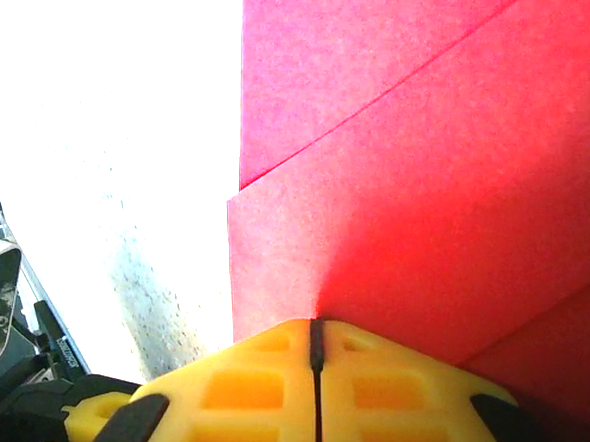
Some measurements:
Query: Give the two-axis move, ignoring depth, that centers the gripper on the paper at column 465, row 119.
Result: Right by 1.8 centimeters, up by 5.2 centimeters
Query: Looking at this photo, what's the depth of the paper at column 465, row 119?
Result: 5.9 centimeters
